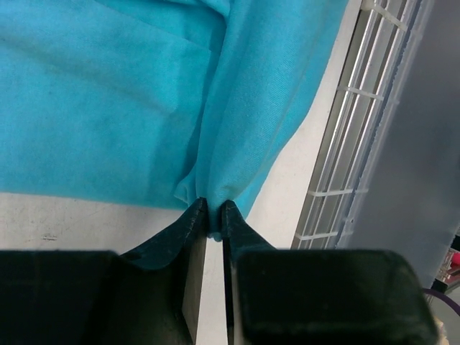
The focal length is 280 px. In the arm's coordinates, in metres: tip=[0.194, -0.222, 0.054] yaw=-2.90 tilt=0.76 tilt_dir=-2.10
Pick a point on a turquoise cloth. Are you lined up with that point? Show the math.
Turquoise cloth: at (157, 103)
Going straight down, the gripper lands at: (214, 206)
Offset right in the image ≈ -0.014 m
Offset up in the image ≈ 0.051 m
Image right, in the arm's axes = (cos(yaw), sin(yaw)) = (cos(-2.90), sin(-2.90)) = (-0.971, -0.239)
Image up, in the arm's axes = (-sin(yaw), cos(yaw)) = (0.239, -0.971)
Move = offset right * image right + offset up * image up = -0.014 * (-0.971, -0.239) + 0.051 * (0.239, -0.971) = (0.026, -0.046) m
New position = tip + move = (0.194, -0.222) + (0.026, -0.046) = (0.220, -0.268) m
Length of the move = sqrt(0.026^2 + (-0.046)^2) = 0.053 m
Lined up (within 0.02 m)? 0.053 >= 0.02, so no
